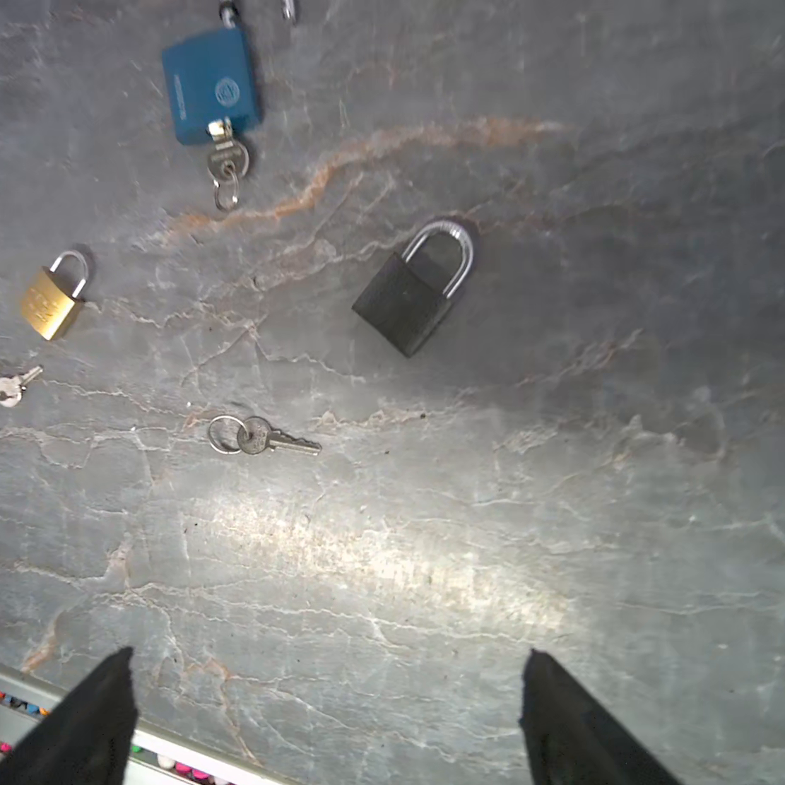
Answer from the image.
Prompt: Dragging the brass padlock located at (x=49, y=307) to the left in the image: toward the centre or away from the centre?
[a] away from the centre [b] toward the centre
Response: [a] away from the centre

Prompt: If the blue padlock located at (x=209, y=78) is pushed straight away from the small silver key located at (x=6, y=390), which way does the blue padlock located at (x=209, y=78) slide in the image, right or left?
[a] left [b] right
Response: [b] right

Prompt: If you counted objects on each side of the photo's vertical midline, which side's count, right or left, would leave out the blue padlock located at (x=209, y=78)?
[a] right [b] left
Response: [a] right

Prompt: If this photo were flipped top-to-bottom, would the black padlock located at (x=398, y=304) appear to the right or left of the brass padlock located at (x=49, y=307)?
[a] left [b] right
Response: [b] right

